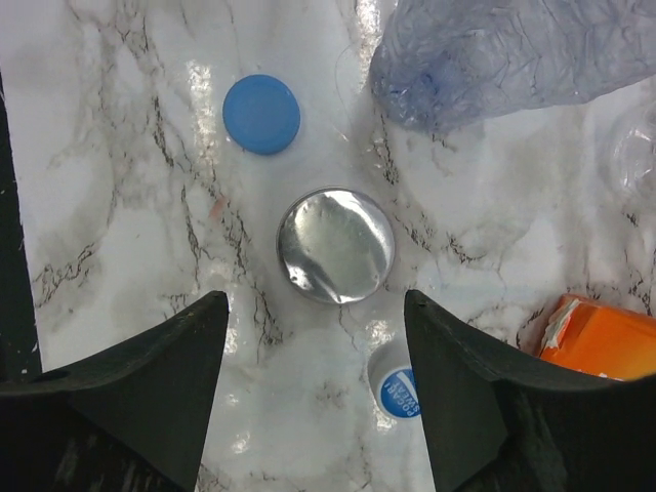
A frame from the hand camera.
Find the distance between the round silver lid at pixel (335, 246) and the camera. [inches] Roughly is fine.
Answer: 7 in
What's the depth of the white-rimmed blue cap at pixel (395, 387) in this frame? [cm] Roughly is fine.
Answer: 18 cm
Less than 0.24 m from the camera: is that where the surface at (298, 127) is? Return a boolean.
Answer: true
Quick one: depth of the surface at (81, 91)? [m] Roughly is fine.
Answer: 0.18 m
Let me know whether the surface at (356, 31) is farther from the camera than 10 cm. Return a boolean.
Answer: true
